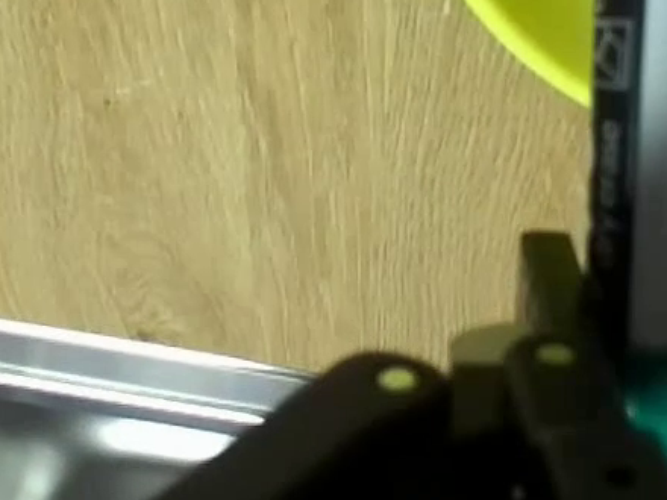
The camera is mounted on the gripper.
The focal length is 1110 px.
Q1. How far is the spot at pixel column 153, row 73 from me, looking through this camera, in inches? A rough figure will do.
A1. 15 inches.

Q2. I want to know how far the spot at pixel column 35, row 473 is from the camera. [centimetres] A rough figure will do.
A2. 71 centimetres.

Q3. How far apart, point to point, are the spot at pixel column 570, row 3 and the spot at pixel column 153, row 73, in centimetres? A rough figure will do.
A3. 18 centimetres.

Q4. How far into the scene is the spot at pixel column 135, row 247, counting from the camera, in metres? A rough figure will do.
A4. 0.46 metres.

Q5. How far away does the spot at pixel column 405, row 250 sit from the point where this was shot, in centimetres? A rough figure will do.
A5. 43 centimetres.

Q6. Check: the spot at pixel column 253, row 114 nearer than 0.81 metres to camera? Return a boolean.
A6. True

